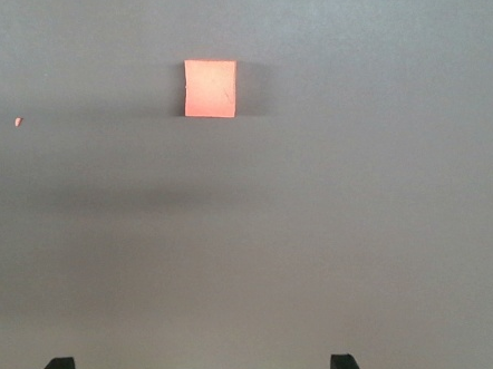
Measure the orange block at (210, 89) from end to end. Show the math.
Actual size ≈ 6.5 cm
Edge pixels: (210, 60), (210, 116)
Size in the image = 116 − 60 = 56 px
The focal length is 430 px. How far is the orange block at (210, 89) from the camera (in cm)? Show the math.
Depth = focal length × actual size ÷ size in the image = 430 × 6.5 ÷ 56 = 49.9 cm
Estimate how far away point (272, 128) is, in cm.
56.4
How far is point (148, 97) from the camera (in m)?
0.556
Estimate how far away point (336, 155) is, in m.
0.573
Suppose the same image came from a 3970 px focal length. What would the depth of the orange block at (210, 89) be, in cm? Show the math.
Depth = focal length × actual size ÷ size in the image = 3970 × 6.5 ÷ 56 = 460.8 cm
